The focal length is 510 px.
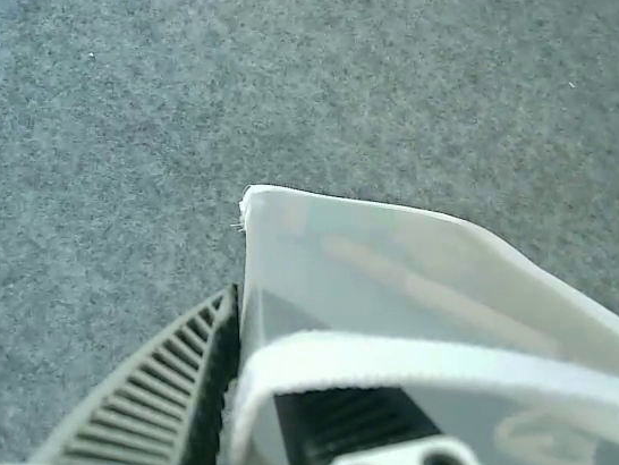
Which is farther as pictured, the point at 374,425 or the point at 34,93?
the point at 34,93

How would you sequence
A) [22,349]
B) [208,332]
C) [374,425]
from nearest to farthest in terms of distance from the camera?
[374,425], [208,332], [22,349]

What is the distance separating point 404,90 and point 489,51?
5.7 cm

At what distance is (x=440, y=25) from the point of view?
310 millimetres

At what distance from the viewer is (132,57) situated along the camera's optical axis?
29.1 centimetres

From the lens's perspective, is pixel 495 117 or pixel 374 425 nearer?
pixel 374 425

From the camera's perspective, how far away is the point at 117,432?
0.276 ft

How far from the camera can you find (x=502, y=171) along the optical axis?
0.288 m

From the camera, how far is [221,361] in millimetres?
112

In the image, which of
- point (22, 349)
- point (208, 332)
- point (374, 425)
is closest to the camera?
point (374, 425)

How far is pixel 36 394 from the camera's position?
0.241 metres

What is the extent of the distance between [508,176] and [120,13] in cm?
23.9

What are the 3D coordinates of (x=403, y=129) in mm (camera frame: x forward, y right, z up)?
(291, 53, 58)

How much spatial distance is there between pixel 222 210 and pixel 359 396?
0.191m

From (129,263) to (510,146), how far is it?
0.217 metres

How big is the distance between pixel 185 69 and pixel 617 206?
0.252 metres

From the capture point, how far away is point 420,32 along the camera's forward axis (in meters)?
0.308

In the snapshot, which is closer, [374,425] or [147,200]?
[374,425]

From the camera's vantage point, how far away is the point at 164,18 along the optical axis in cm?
30.0

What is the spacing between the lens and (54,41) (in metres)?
0.290

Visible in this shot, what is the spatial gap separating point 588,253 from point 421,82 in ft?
0.432

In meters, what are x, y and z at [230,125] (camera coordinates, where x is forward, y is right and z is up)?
(0.285, -0.044, 0.059)

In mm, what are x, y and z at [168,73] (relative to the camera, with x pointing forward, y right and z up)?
(291, -80, 90)
